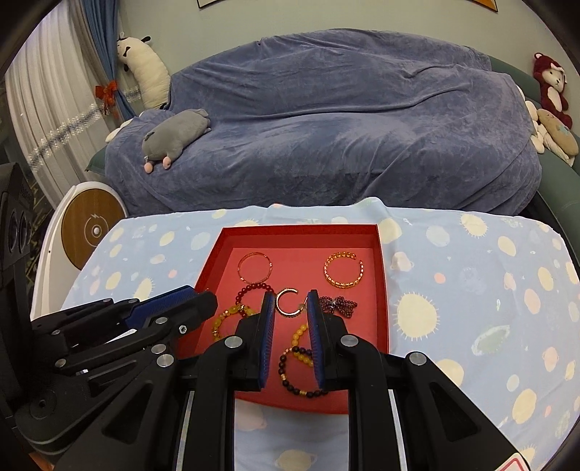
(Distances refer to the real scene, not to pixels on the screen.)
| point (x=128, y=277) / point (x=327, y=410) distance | 45.4 cm |
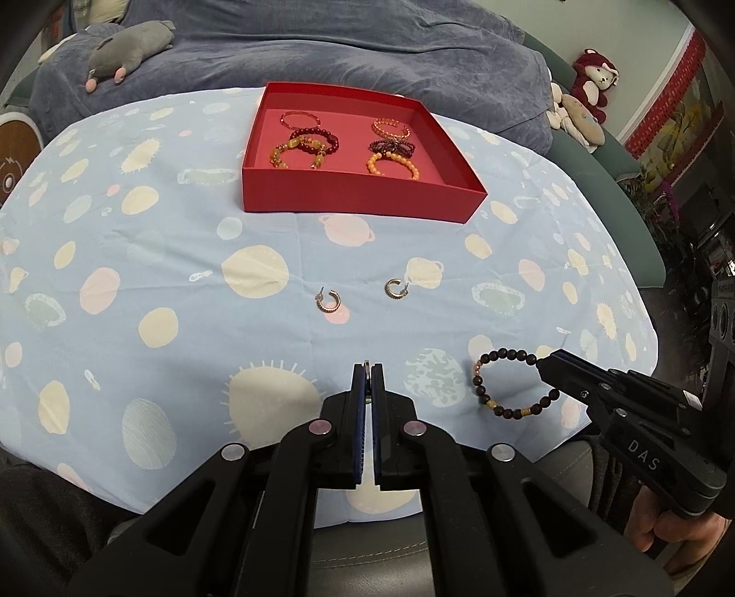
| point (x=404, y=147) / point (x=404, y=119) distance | 10.2 cm |
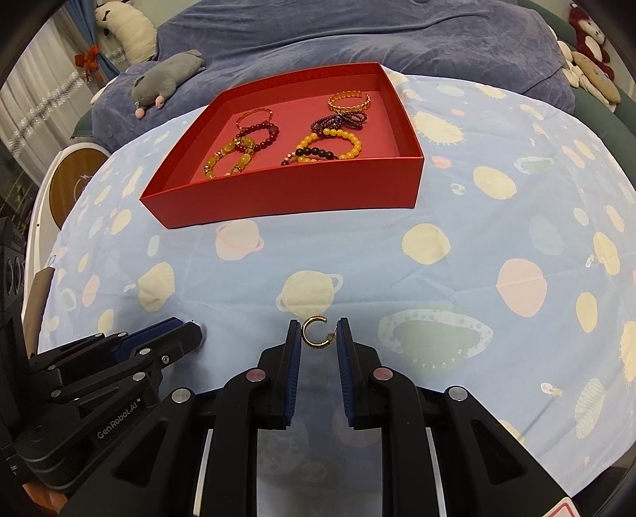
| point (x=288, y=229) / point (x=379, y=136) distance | 14.4 cm |
